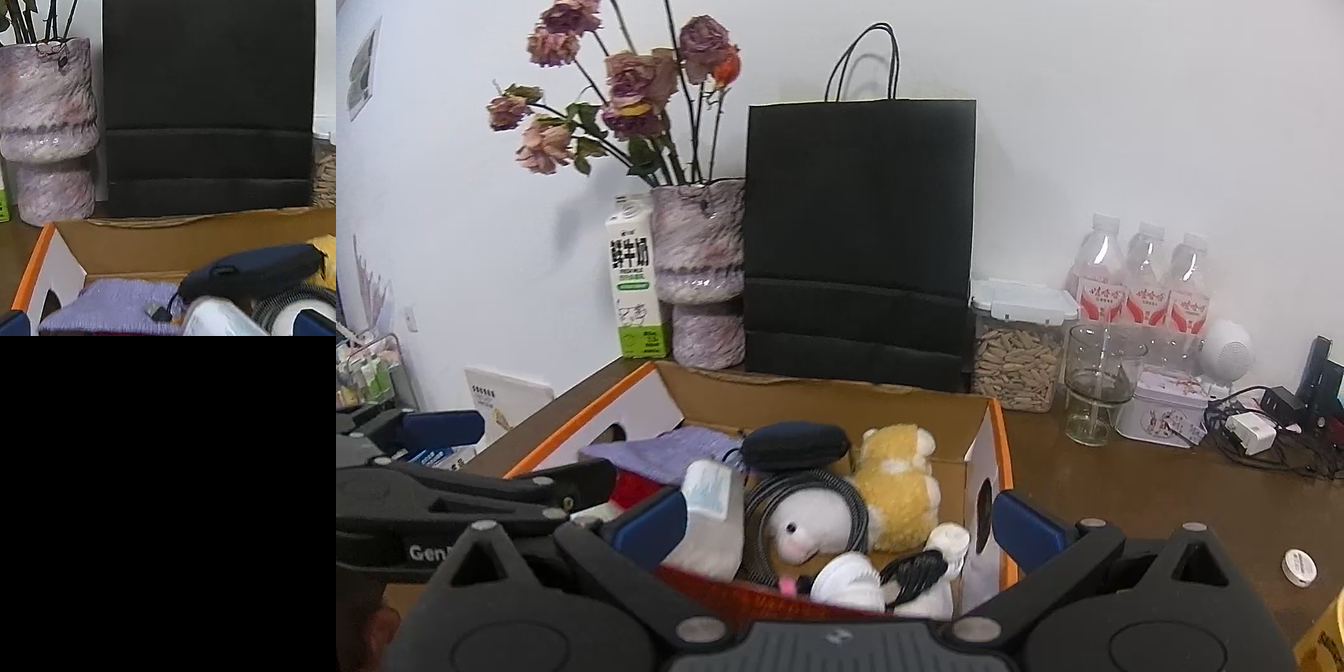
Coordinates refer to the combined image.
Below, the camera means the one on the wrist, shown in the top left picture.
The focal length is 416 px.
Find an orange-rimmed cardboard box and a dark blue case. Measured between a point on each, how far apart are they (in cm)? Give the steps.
Orange-rimmed cardboard box: at (33, 267), depth: about 31.3 cm
Dark blue case: at (255, 270), depth: about 28.5 cm
Gap across the image: about 16.7 cm
Depth gap = 31.3 - 28.5 = 2.8 cm
Distance = sqrt(gap across the image^2 + depth gap^2) = sqrt(16.7^2 + 2.8^2) = 16.9 cm
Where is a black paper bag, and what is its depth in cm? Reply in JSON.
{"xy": [208, 89], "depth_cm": 47.8}
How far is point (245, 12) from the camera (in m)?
0.437
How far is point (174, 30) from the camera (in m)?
0.452
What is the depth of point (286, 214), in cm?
40.6
